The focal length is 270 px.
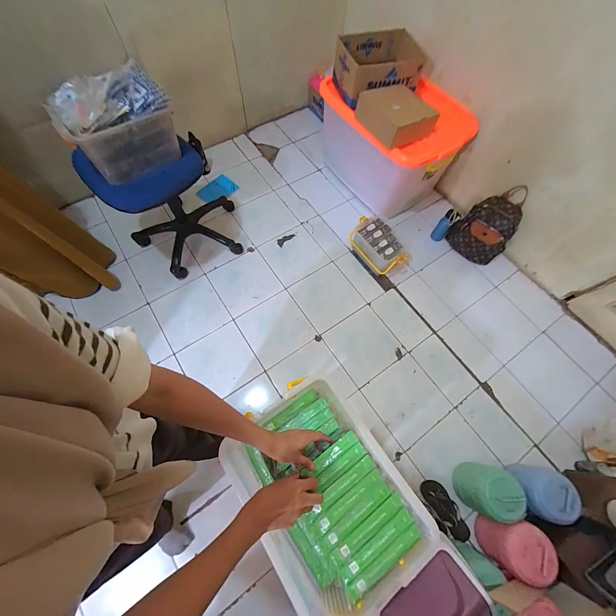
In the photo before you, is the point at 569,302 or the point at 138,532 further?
the point at 569,302

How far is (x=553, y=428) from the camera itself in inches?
43.65

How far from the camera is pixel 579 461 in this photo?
3.407 feet

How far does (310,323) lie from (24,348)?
1.10 m

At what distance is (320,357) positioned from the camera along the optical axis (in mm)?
1205

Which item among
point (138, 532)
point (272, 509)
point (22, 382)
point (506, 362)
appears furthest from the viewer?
point (506, 362)

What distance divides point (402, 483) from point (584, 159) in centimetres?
146.9

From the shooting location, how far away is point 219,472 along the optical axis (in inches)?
40.25

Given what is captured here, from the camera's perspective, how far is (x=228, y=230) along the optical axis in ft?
4.48

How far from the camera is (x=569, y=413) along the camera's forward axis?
3.700 ft

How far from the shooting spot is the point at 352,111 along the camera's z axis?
1.26m

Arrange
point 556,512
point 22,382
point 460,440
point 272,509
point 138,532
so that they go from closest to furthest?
1. point 22,382
2. point 138,532
3. point 272,509
4. point 556,512
5. point 460,440

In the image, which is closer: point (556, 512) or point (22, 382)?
point (22, 382)

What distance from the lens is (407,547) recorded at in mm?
459

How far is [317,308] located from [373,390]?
1.447 feet

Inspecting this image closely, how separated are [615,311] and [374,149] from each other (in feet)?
4.18

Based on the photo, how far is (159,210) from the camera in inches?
46.79

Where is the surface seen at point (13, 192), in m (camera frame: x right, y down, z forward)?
(-0.850, -0.332, 0.774)

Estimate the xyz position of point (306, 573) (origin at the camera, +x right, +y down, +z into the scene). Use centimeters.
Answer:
(-0.4, 49.9, 50.4)

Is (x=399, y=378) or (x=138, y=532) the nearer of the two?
(x=138, y=532)

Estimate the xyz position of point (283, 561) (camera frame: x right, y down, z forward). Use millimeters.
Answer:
(-41, 428, 454)

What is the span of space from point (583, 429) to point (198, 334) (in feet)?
5.43

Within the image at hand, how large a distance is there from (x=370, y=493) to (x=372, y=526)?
4.9 cm
